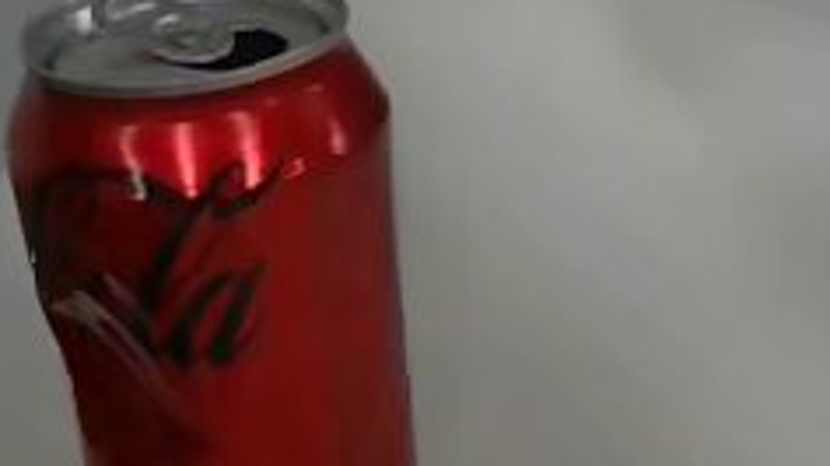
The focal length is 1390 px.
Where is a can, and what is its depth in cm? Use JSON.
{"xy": [204, 215], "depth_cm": 20.9}
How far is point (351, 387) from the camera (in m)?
0.24
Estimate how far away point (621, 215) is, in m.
0.43
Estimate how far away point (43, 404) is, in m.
0.35
